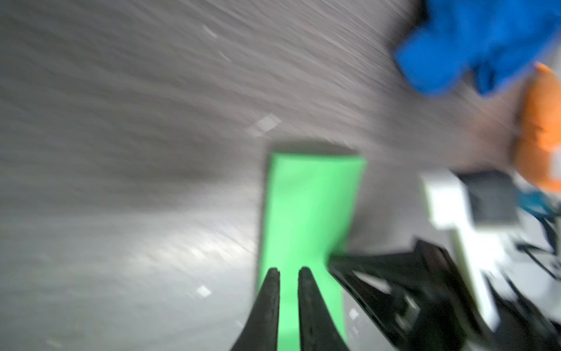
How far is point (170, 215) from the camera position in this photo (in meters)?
0.117

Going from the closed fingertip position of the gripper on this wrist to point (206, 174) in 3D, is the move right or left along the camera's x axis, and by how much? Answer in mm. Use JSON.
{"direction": "left", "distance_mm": 49}

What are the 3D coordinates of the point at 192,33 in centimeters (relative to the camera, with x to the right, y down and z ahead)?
(-5.0, -6.7, 10.4)

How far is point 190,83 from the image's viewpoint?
0.108 m

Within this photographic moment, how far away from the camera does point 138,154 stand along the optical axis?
0.339 feet

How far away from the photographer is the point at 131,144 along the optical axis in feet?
0.332

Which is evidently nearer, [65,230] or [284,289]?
[65,230]

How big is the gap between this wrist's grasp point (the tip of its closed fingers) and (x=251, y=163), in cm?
7.2

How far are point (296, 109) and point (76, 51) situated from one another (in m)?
0.115

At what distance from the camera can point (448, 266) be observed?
15.3 centimetres

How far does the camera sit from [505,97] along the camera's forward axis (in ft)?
1.108

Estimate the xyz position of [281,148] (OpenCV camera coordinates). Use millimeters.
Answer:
(-3, -14, 144)

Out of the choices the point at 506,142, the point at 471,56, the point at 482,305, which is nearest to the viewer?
the point at 482,305

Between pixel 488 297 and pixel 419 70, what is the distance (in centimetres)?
15.8

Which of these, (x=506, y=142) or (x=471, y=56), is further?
(x=506, y=142)

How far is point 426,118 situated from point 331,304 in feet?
0.736

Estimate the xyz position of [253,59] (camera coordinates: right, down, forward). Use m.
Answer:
(-0.020, -0.063, 0.122)

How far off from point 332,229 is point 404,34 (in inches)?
7.24

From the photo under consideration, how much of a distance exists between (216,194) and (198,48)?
8.0 cm

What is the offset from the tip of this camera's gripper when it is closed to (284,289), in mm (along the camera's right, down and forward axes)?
(-1, 50, 81)

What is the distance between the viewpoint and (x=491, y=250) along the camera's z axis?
0.439ft

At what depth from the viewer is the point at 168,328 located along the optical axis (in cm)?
13.1

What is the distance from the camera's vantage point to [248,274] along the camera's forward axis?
0.503 feet

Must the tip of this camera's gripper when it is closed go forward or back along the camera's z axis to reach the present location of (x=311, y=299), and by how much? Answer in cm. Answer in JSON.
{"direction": "back", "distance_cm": 2.3}

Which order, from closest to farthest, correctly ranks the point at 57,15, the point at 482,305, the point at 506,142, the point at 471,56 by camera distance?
the point at 57,15 < the point at 482,305 < the point at 471,56 < the point at 506,142

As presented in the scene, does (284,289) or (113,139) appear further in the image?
(284,289)

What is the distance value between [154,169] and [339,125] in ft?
0.449
